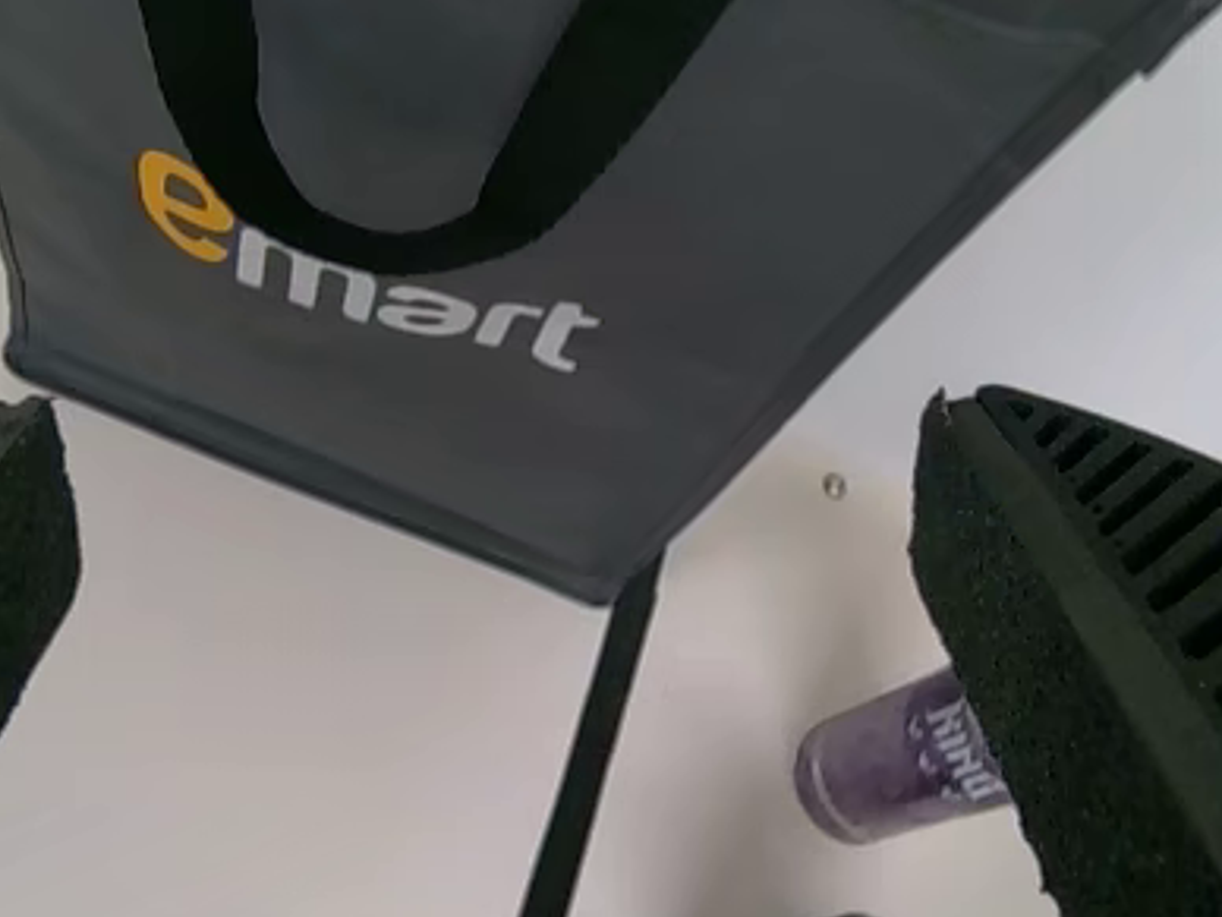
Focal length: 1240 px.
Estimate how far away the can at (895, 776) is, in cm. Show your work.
Physical size ≈ 5.1 cm
Edge pixels: (863, 704), (917, 826)
Size in pixels = √((917 - 863)² + (826 - 704)²) = 133 px
Distance from the camera = focal length × physical size / size in pixels = 1240 × 5.1 / 133 = 47.5 cm
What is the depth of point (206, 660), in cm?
51.0
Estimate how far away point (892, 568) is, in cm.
63.5
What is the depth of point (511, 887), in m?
0.505
